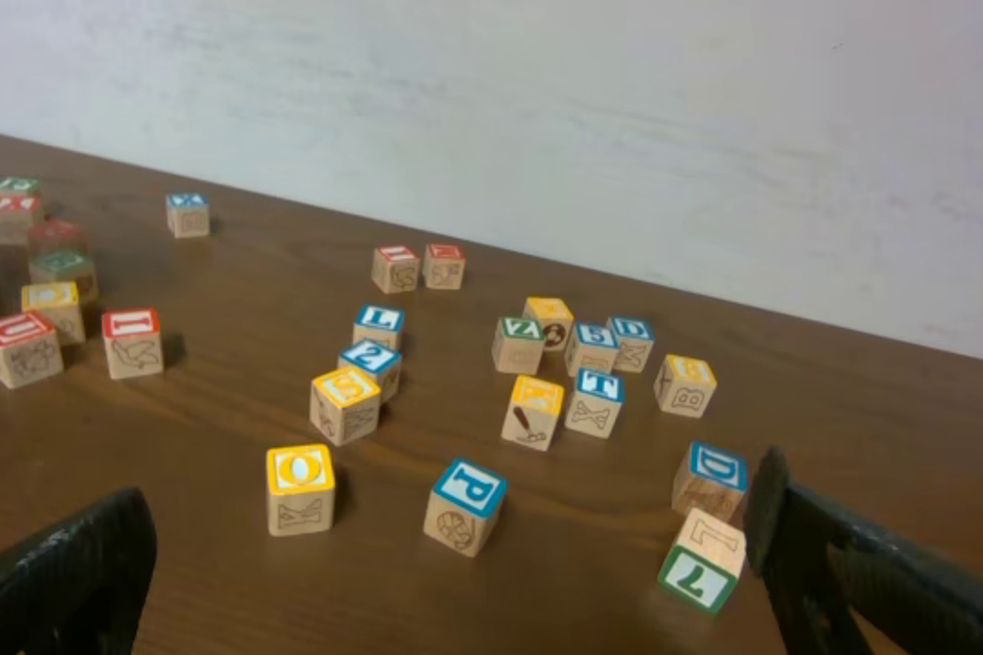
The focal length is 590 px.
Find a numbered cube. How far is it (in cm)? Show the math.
Pixel: (709, 554)
Edge pixels: (687, 599), (725, 522)
Apparent size = sqrt((725 - 687)^2 + (599 - 522)^2) = 86 px
True size: about 4.2 cm
Depth = focal length * true size / apparent size = 590 * 4.2 / 86 = 28.8 cm
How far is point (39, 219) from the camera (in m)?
0.474
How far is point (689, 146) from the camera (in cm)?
54.1
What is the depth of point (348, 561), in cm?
27.6
